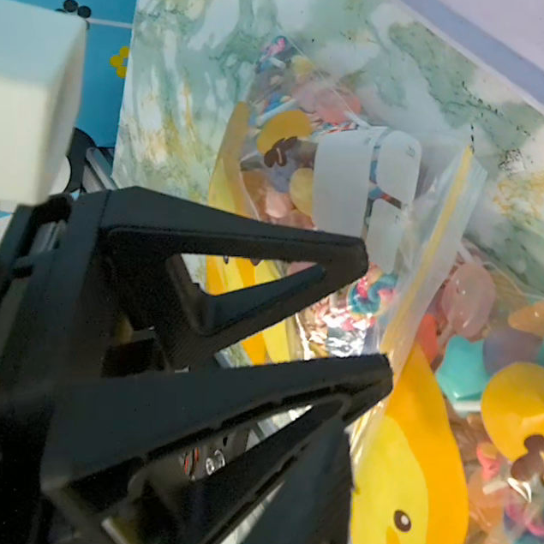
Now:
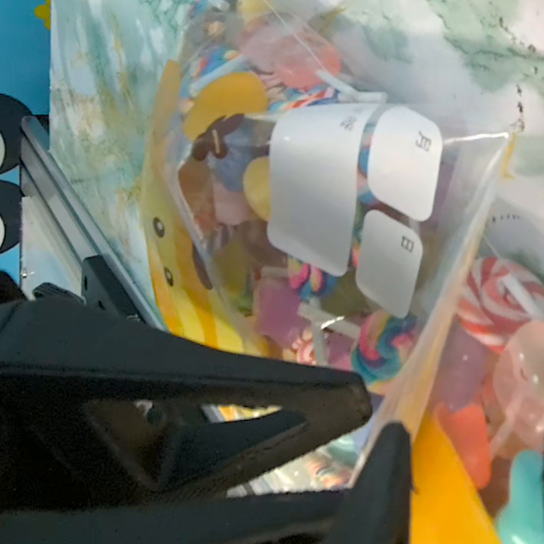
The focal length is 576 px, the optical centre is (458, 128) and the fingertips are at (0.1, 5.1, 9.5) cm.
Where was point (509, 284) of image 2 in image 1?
[460, 249]
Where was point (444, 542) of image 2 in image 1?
[403, 393]
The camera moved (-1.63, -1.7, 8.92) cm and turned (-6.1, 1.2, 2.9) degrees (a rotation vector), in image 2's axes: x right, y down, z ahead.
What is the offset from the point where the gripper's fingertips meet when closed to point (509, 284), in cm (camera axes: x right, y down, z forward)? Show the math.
Same point in image 1: (460, 249)
Lens distortion: small
Corrected for the turn = (460, 249) rotated by (6.1, -1.2, -2.9) degrees = (452, 186)
Disparity in y = 186 − 284 = -98 px
Pixels from centre = 186 − 128 = 58 px
Depth = (focal length × move down − pixels from centre × move ahead) ÷ disparity = (576 × (-1.7) − 58 × 8.92) ÷ (-98) = (-979.2 − 517.36) ÷ (-98) = -1496.56 ÷ (-98) = 15.3 cm
Right of the camera ≈ 1.3 cm
Down from the camera ≈ 3.9 cm
From the fingertips = (right, down, depth) − fingertips = (1.3, 3.9, 15.3) − (0.1, 5.1, 9.5) = (1.2, -1.2, 5.8) cm
Is that point where the fingertips would close? no
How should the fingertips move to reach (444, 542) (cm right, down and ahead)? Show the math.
Same point in image 1: (403, 393)
Lens distortion: small
Corrected for the turn = (403, 393) rotated by (6.1, -1.2, -2.9) degrees = (405, 325)
Disparity in y = 325 − 542 = -217 px
Pixels from centre = 325 − 128 = 197 px
Depth = (focal length × move down − pixels from centre × move ahead) ÷ disparity = (576 × (-1.7) − 197 × 8.92) ÷ (-217) = (-979.2 − 1757.24) ÷ (-217) = -2736.44 ÷ (-217) = 12.6 cm
Right of the camera ≈ -0.3 cm
Down from the camera ≈ 8.5 cm
From the fingertips = (right, down, depth) − fingertips = (-0.3, 8.5, 12.6) − (0.1, 5.1, 9.5) = (-0.4, 3.4, 3.1) cm
Is that point where the fingertips would close? no
